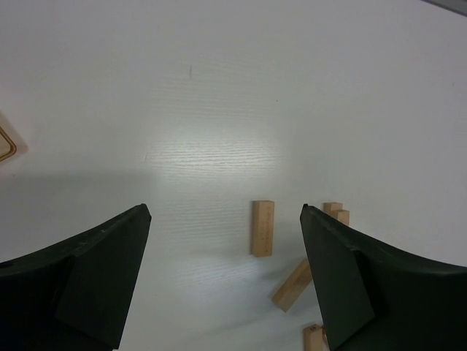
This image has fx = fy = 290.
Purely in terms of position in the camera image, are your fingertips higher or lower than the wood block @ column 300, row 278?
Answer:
Higher
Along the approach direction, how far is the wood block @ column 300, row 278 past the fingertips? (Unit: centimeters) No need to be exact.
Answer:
About 7 cm
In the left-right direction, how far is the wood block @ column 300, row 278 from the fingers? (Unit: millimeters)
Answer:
102 mm to the right
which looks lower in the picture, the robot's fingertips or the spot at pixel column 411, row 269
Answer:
The spot at pixel column 411, row 269
